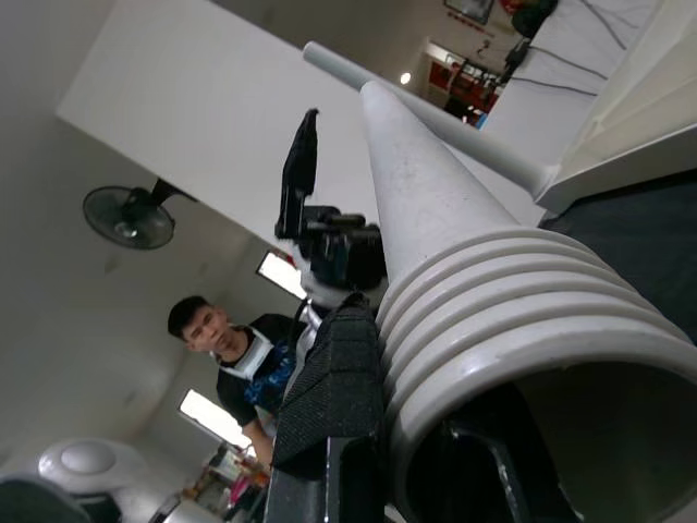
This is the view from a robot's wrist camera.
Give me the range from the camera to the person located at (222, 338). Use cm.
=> ~147.9 cm
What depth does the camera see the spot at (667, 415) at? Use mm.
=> ~67 mm
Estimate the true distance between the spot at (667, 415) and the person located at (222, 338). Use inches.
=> ~59.2 in
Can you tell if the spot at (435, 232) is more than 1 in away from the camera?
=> yes
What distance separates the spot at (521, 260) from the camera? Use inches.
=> ~2.5 in
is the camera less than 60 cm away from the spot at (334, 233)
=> yes
